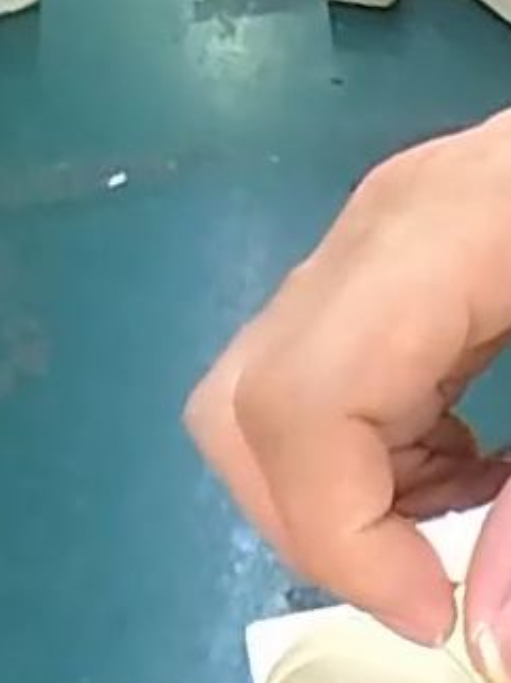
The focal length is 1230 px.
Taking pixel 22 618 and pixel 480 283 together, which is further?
pixel 22 618

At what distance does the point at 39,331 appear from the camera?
432mm

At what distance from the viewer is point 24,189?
475mm

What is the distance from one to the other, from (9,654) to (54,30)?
27.9 cm

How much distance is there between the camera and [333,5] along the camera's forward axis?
522mm

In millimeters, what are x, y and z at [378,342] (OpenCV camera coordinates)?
(17, 0, 172)

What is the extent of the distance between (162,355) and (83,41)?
17.2 centimetres

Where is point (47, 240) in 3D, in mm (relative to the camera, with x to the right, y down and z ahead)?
(-77, -37, 459)

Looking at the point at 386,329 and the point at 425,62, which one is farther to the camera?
the point at 425,62

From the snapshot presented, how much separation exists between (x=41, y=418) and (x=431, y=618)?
0.248 meters

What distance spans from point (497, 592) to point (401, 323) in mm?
41

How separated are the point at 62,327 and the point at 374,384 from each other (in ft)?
0.903

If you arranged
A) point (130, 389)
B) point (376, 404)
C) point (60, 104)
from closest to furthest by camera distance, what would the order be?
point (376, 404), point (130, 389), point (60, 104)

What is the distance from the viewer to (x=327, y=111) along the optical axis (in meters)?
0.490

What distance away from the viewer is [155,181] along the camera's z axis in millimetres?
473

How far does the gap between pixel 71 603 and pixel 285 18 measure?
10.76 inches

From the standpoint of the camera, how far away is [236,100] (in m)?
0.497

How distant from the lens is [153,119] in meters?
0.492

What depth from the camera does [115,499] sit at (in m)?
0.392

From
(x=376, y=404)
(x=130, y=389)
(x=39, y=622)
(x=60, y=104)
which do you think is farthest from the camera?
(x=60, y=104)

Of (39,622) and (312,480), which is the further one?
(39,622)

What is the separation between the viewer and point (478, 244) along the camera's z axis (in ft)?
0.573

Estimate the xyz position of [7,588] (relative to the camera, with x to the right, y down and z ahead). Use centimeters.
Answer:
(-7.5, 7.5, 37.9)
